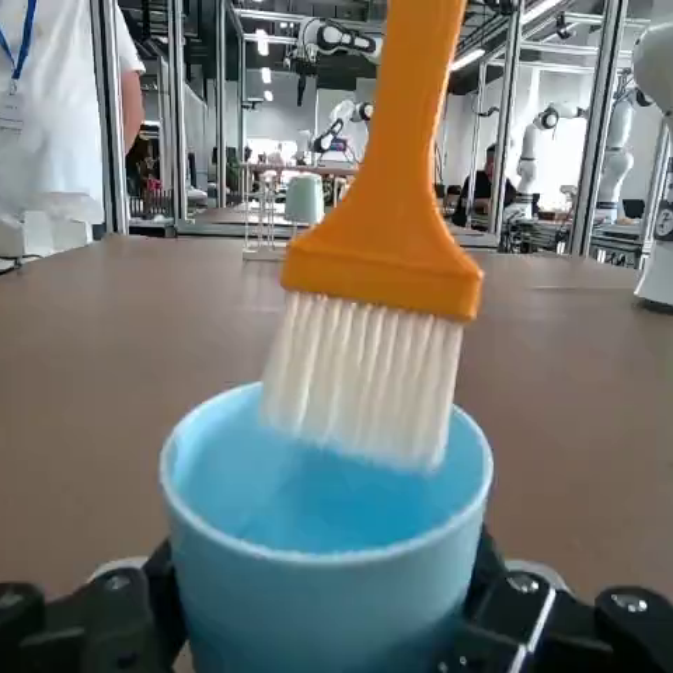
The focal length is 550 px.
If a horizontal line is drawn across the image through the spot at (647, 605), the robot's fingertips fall above it.
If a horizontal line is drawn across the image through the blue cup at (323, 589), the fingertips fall above it.
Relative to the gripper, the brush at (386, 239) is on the right.
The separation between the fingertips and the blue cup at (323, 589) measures 6.9 cm.
